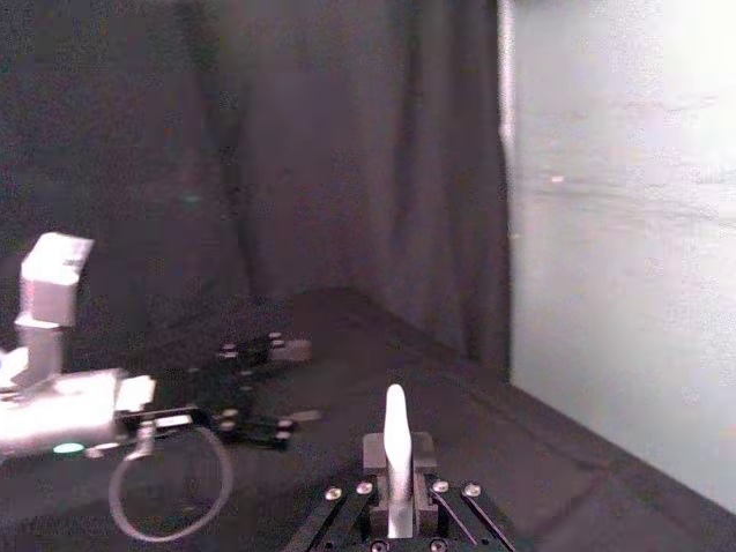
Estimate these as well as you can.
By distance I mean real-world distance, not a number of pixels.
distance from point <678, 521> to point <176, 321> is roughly 0.745 m
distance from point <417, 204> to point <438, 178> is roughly 0.061 m
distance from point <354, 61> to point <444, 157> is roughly 0.226 m
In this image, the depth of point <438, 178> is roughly 0.838 m.
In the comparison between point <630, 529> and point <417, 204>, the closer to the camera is point <630, 529>.
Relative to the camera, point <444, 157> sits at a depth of 0.824 m.
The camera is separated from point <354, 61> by 0.758 m.
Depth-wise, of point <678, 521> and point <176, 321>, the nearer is point <678, 521>.
